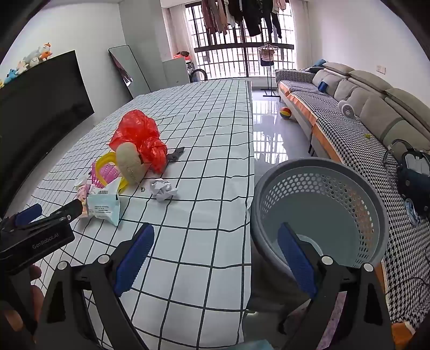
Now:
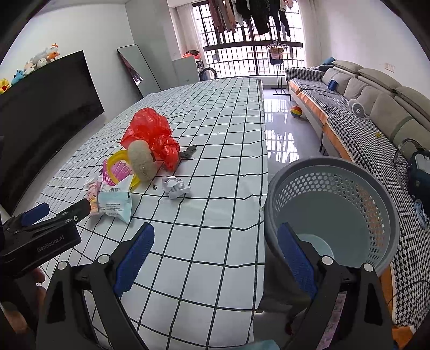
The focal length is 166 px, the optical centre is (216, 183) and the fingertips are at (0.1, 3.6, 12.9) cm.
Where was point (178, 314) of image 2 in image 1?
[167, 315]
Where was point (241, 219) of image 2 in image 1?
[227, 220]
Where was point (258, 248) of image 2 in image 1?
[244, 250]
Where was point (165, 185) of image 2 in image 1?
[152, 187]
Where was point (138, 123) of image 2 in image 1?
[126, 125]
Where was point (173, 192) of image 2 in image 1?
[160, 194]
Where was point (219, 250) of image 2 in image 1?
[206, 252]
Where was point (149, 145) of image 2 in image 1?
[137, 147]
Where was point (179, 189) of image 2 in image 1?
[166, 191]
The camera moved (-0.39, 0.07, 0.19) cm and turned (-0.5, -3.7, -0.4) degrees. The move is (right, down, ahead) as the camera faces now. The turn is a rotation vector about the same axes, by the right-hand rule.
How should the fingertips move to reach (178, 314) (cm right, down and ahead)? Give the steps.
Match in image 1: (167, 315)
Lens distortion: too large to triangulate
Depth by eye ≈ 12.7 cm
Right of the camera ≈ -3.9 cm
Down from the camera ≈ 13.3 cm
Offset = (right, down, depth) - fingertips = (-3.9, 13.3, 12.7) - (0.1, 3.6, 12.9) = (-4.0, 9.7, -0.2) cm
Between the fingers? no
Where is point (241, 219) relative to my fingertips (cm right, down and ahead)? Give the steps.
Match in image 1: (227, 220)
Lens distortion: small
With the camera's turn undone = (227, 220) rotated by (0.5, 3.7, 0.4) degrees = (238, 219)
Parallax in x = 238 - 241 = -3 px, too small to triangulate
Depth by eye ≈ 19.8 cm
Right of the camera = (x - centre x) × depth / focal length = (241 - 216) × 19.8 / 166 = 3.0 cm
Down from the camera = (y - centre y) × depth / focal length = (219 - 183) × 19.8 / 166 = 4.3 cm
Offset = (right, down, depth) - fingertips = (3.0, 4.3, 19.8) - (0.1, 3.6, 12.9) = (2.9, 0.7, 6.9) cm
Between the fingers? no
